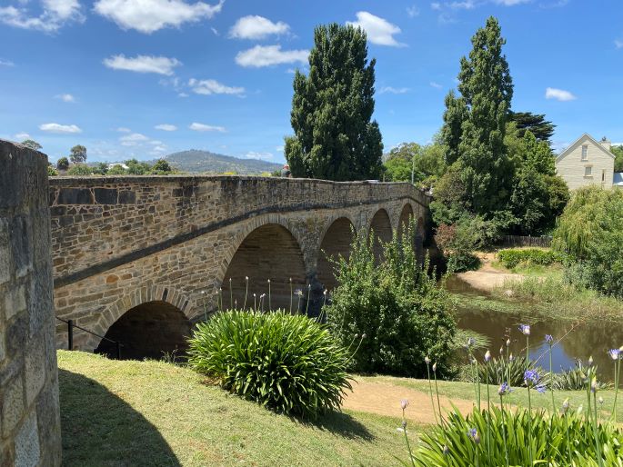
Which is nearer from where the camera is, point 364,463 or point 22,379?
point 22,379

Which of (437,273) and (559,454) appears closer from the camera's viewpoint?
(559,454)

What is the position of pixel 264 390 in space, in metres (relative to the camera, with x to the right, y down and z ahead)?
(-0.58, 1.92, 6.29)

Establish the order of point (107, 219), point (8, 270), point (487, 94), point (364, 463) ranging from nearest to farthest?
point (8, 270), point (364, 463), point (107, 219), point (487, 94)

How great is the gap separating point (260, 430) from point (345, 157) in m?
27.5

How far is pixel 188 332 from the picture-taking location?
10.2 meters

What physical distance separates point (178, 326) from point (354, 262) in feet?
13.3

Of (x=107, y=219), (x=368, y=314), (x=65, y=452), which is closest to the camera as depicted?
(x=65, y=452)

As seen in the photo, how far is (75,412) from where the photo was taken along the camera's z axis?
15.7 ft

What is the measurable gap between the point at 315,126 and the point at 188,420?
2824cm

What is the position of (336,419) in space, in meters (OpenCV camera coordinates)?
(0.34, 2.57, 7.12)

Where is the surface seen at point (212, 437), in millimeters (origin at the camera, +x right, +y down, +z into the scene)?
(-959, 1975, 4980)

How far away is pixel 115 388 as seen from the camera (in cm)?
567

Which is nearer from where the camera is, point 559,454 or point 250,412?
point 559,454

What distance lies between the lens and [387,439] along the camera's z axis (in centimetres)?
707

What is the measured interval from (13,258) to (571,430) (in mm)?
4934

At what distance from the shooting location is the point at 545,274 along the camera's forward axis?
28312 millimetres

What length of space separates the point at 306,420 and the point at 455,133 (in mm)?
30516

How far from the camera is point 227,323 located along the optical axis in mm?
7078

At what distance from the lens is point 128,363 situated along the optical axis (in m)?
6.80

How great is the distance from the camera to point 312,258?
1641 cm

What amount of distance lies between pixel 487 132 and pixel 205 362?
96.1 feet

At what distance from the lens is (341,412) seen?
761 centimetres
